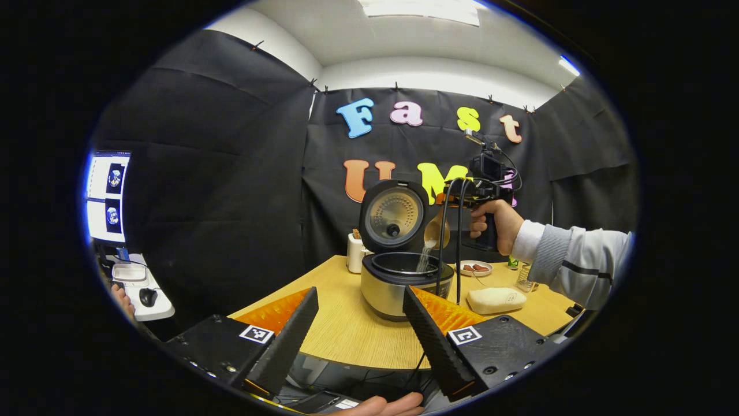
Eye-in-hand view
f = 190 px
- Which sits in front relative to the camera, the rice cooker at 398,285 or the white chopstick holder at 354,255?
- the rice cooker
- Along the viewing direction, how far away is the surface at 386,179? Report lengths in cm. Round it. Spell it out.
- fifty centimetres
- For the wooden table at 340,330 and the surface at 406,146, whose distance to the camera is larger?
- the surface at 406,146
